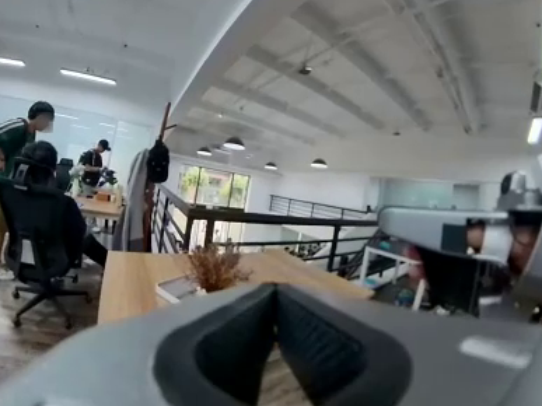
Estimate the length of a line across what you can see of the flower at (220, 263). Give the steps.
Physical size: about 16.4 cm
Endpoints: (194, 275), (240, 255)
Apparent size = sqrt((240 - 194)^2 + (275 - 255)^2) = 50 px
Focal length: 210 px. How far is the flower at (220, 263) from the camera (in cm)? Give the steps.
Depth = focal length * physical size / apparent size = 210 * 16.4 / 50 = 68.9 cm
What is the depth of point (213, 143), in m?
7.102
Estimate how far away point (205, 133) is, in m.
6.959
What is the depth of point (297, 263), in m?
1.344
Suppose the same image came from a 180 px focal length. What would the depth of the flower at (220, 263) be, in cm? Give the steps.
Depth = focal length * physical size / apparent size = 180 * 16.4 / 50 = 59.0 cm
